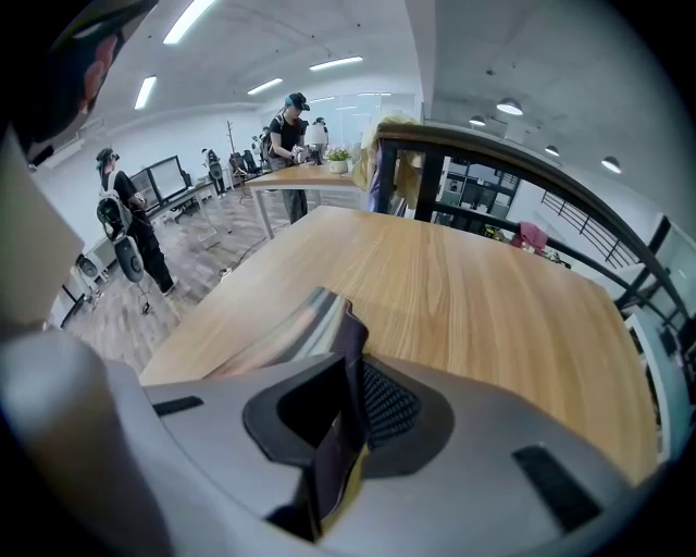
**Question:** In this picture, how far from the camera is the spot at pixel (320,341) in meters? Digits only.
**Answer:** 0.160

**Question:** Distance of the spot at pixel (467,321) relative to the spot at pixel (320,341) in meters? Digits only.
**Answer:** 0.201

**Question:** What's the depth of the spot at pixel (309,310) in this frame in meters? Digits only.
**Answer:** 0.196

